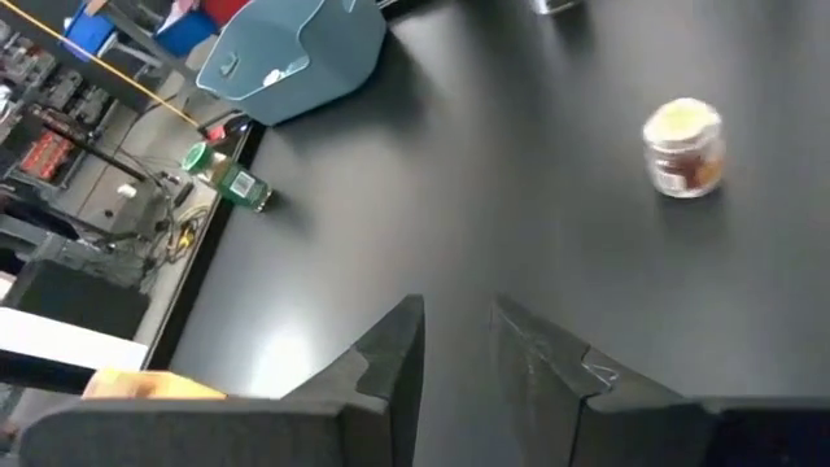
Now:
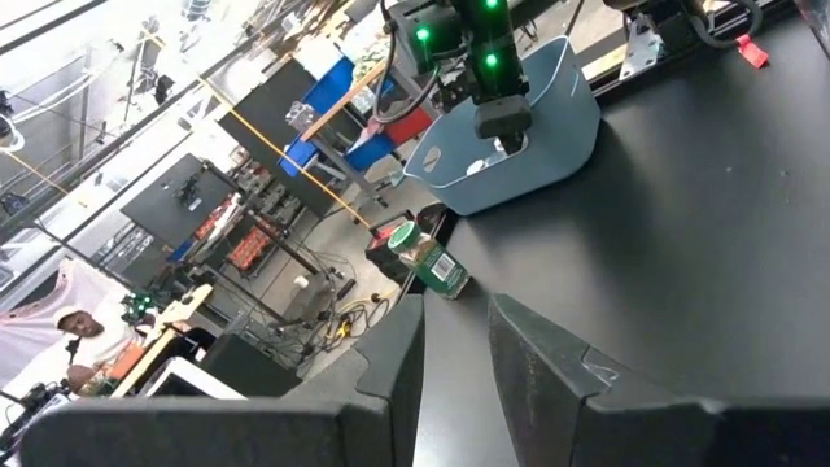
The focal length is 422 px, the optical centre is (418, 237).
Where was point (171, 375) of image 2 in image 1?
out of view
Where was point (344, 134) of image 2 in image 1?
[149, 6]
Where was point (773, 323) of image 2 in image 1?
[460, 221]
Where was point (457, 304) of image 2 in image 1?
[267, 216]
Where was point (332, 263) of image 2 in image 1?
[162, 168]
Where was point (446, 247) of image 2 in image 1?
[253, 159]
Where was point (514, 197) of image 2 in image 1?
[312, 109]
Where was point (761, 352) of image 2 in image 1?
[450, 242]
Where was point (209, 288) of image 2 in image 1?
out of view
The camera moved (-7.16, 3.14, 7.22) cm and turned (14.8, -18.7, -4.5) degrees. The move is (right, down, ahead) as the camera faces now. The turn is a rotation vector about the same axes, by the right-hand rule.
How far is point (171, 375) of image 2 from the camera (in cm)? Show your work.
In image 1: out of view, so can't triangulate
Depth ≈ 118.8 cm
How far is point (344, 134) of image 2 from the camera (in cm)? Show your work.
In image 1: (149, 6)
Lens distortion: small
With the camera's turn undone = (149, 6) rotated by (-14.8, 18.7, 4.5) degrees = (340, 141)
Disparity in y = 141 − 134 = 7 px, too small to triangulate
Depth ≈ 419.0 cm
